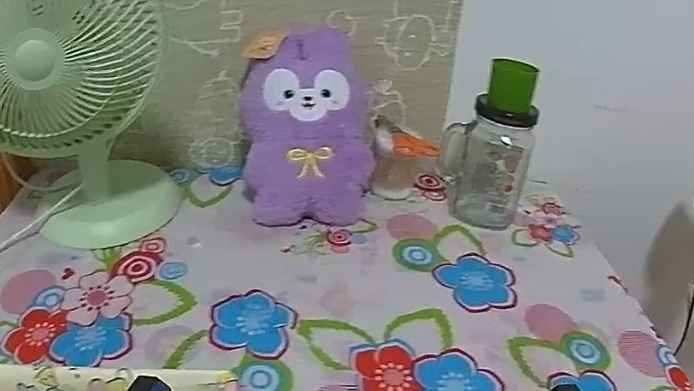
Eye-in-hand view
Query: Determine whether the plush is narrower than 0.06 metres. (yes/no)
Result: no
Query: Depth estimate for the plush, please.
Result: roughly 0.530 metres
Query: What distance separates the cloth at (347,310) from the plush at (306,131)?
Result: roughly 0.192 metres
Query: Checking: how far is the cloth from my camera right now?
Result: roughly 0.457 metres
